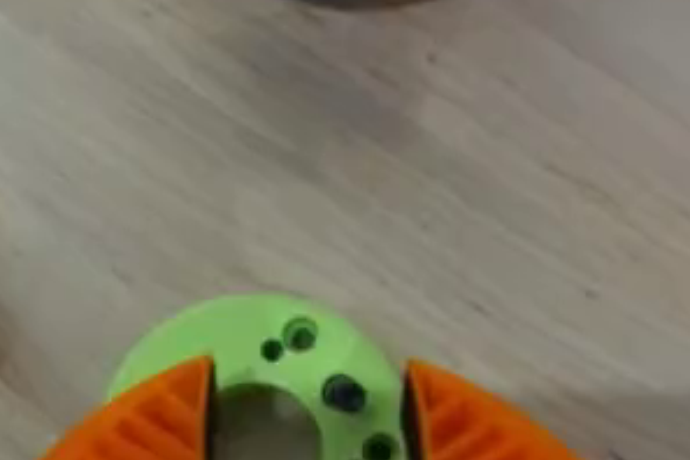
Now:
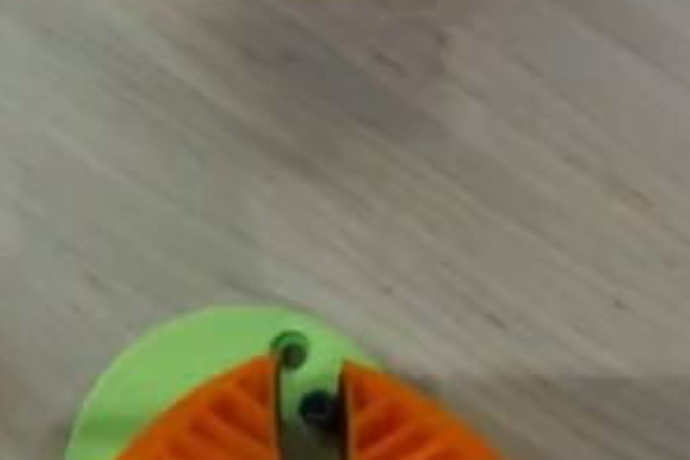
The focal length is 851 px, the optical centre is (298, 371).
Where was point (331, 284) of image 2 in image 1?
[332, 276]
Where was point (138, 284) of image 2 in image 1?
[158, 276]
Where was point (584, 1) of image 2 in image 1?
[560, 25]
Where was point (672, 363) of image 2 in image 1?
[638, 348]
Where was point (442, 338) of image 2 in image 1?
[431, 324]
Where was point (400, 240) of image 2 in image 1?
[394, 237]
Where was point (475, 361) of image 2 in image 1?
[461, 345]
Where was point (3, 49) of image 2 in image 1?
[38, 65]
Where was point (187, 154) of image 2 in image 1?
[203, 160]
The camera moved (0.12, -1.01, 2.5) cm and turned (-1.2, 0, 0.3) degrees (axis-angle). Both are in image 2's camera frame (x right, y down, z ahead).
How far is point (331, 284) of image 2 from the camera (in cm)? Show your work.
Same point in image 1: (332, 276)
Lens distortion: small
Without the rotation = (332, 276) rotated by (1.2, 0, -0.3) degrees = (332, 258)
Disparity in y = 258 - 284 = -26 px
Pixels from centre = 258 - 371 = -113 px
Depth = (focal length · move down - pixels from centre · move ahead) / disparity = (851 · (-1.01) - (-113) · 2.5) / (-26) = (-859.51 - (-282.5)) / (-26) = -577.01 / (-26) = 22.2 cm
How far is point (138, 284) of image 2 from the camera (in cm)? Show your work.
Same point in image 1: (158, 276)
Lens distortion: small
Without the rotation = (158, 276) rotated by (1.2, 0, -0.3) degrees = (157, 259)
Disparity in y = 259 - 284 = -25 px
Pixels from centre = 259 - 371 = -112 px
Depth = (focal length · move down - pixels from centre · move ahead) / disparity = (851 · (-1.01) - (-112) · 2.5) / (-25) = (-859.51 - (-280)) / (-25) = -579.51 / (-25) = 23.2 cm
